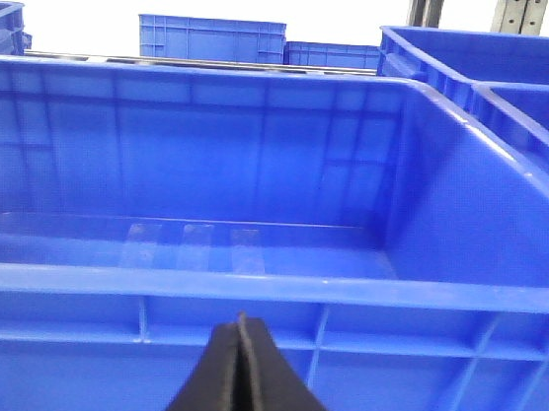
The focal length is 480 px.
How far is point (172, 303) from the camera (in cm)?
17.0
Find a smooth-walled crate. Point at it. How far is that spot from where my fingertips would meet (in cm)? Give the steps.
Where the fingertips would meet: at (239, 357), depth: about 11.7 cm
Smooth-walled crate: at (168, 36), depth: about 116.4 cm
Forward = object depth - fingertip depth = 116.4 - 11.7 = 104.7 cm
Right of the fingertips: about -16.5 cm
Down from the fingertips: about -48.6 cm
Total distance = sqrt(forward^2 + right^2 + down^2) = sqrt(104.7^2 + (-16.5)^2 + (-48.6)^2) = 116.6 cm
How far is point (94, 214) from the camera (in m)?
0.494
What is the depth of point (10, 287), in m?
0.158
